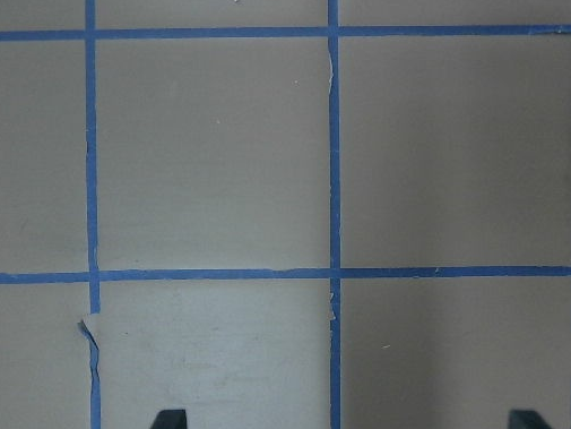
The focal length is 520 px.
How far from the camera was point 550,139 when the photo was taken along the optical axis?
1.681 feet

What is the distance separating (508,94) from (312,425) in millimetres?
383

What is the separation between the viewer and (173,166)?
0.526 meters

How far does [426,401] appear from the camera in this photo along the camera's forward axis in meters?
0.516

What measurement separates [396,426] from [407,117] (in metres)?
0.310

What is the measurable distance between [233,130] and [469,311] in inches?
11.69

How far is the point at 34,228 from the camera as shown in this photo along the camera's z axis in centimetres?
53.1

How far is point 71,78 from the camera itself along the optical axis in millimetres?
530

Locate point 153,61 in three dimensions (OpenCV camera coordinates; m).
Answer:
(-0.131, -0.151, 0.527)

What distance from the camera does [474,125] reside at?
515 mm

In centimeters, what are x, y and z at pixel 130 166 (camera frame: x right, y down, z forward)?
(-15.4, -4.7, 52.8)

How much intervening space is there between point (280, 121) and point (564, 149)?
0.283 metres

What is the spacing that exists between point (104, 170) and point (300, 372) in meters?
0.281

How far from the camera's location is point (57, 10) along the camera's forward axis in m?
0.531

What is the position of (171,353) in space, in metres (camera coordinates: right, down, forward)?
(-0.114, 0.140, 0.525)

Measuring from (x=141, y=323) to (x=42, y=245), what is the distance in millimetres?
126

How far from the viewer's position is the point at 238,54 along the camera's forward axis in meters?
0.524

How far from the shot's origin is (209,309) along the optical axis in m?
0.524
